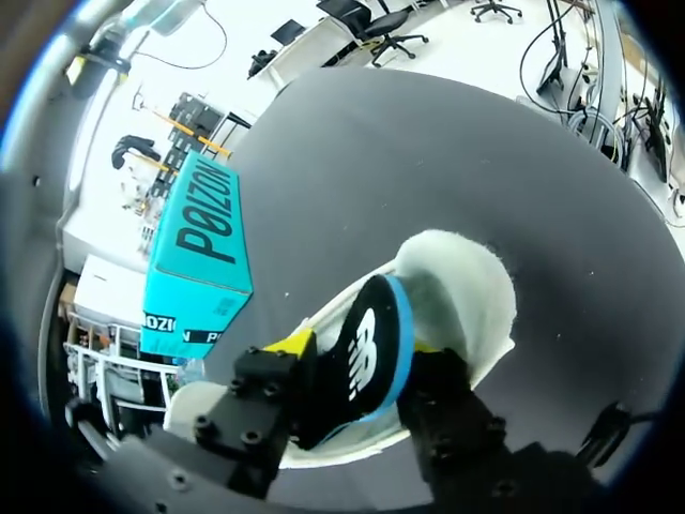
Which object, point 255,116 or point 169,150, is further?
point 255,116

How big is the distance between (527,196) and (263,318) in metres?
0.33

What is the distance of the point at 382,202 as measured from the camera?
22.1cm

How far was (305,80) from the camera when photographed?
52.8cm

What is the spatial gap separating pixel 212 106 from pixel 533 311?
279.3 centimetres

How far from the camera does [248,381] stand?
0.07m

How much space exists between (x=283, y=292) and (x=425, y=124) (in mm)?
265

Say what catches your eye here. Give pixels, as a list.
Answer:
- black insole (375,322)

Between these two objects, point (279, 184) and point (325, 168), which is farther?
point (279, 184)

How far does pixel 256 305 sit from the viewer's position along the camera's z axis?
0.30 meters

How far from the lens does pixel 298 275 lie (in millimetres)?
265

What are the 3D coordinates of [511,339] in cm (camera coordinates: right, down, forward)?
(11.5, 6.1, 11.8)

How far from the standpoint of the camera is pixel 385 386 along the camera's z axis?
6.6 cm

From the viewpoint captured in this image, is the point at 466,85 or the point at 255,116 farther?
the point at 255,116

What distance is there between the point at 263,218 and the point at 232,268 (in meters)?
0.10

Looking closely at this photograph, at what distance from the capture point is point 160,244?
0.23 m

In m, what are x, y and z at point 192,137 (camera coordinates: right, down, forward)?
(-1.706, -1.264, 1.811)

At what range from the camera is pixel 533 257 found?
12.3 centimetres
